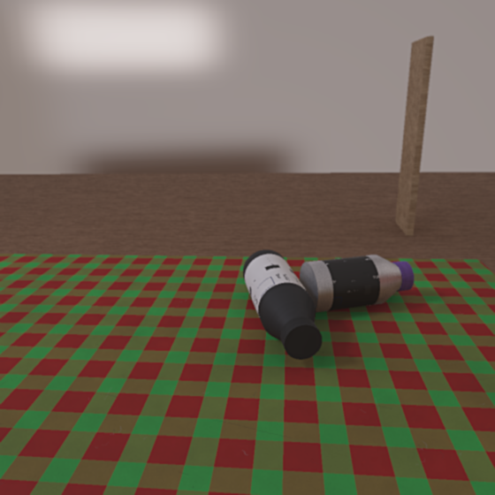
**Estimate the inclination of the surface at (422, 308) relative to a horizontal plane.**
0 deg

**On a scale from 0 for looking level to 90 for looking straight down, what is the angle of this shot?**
19 deg

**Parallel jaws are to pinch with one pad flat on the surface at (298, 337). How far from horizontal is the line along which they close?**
0 deg

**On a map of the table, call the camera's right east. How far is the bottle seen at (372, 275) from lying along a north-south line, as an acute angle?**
77 deg

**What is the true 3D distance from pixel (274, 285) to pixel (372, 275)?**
10.2 centimeters

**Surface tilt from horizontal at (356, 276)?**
52 deg

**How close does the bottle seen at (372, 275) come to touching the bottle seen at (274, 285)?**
0.6 centimeters

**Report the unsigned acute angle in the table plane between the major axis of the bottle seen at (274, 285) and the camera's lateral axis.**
81 deg

